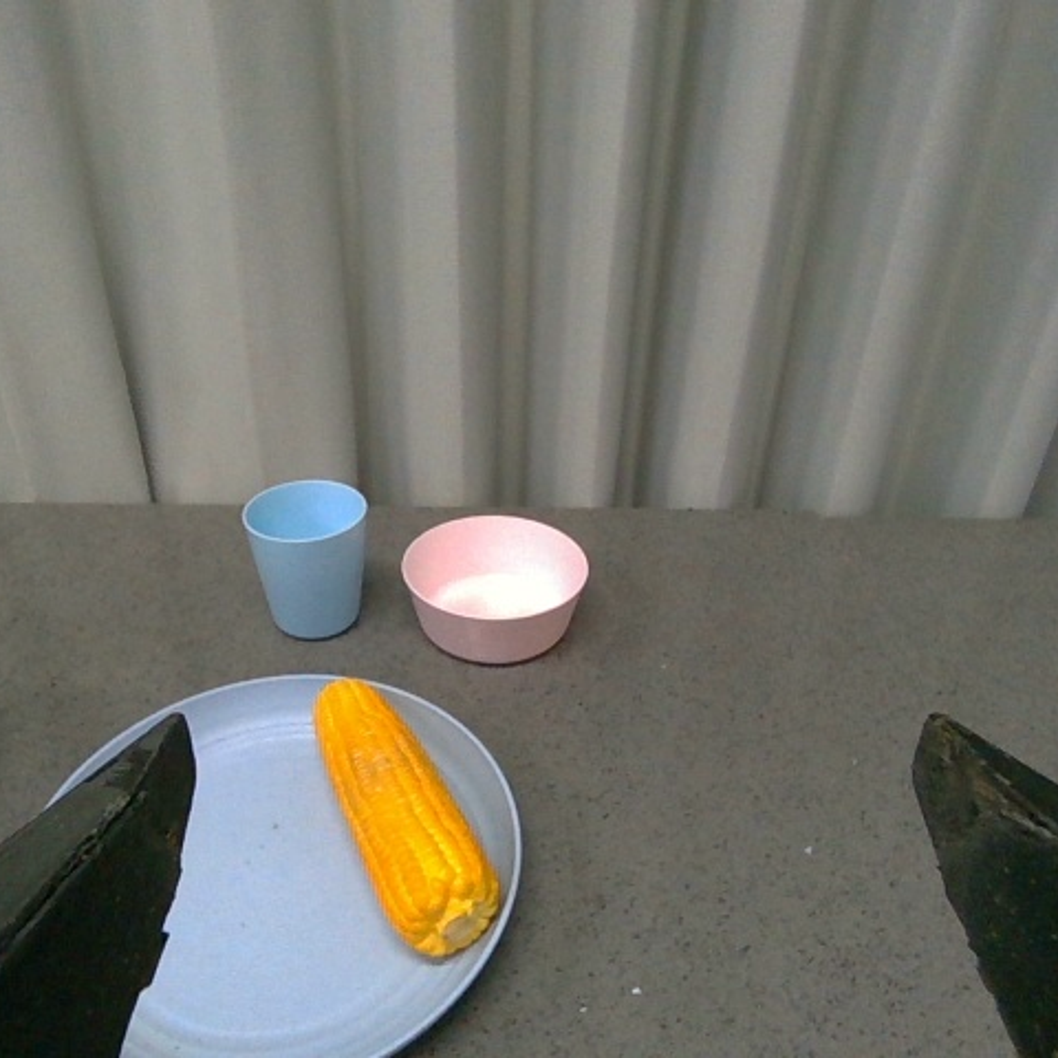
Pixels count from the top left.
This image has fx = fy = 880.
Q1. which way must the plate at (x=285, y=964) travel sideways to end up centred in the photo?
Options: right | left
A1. right

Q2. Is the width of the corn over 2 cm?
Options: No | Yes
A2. Yes

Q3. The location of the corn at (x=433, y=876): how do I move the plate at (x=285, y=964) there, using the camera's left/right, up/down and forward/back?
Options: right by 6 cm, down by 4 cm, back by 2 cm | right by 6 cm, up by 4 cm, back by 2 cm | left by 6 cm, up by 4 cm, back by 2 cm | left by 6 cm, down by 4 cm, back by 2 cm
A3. right by 6 cm, up by 4 cm, back by 2 cm

